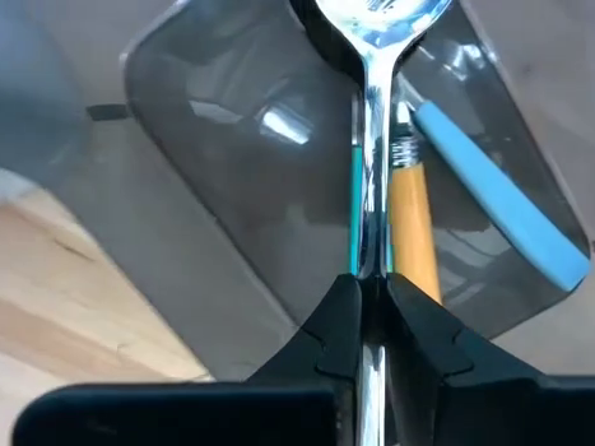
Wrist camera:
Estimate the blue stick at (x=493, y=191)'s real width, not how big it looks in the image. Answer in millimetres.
The blue stick at (x=493, y=191): about 15 millimetres.

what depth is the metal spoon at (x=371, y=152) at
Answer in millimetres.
Around 109 millimetres.

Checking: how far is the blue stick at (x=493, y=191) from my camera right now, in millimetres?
That's 157 millimetres.

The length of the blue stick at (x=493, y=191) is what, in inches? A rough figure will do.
It comes to about 4 inches.

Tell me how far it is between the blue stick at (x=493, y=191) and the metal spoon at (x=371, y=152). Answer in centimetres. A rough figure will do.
Roughly 7 centimetres.

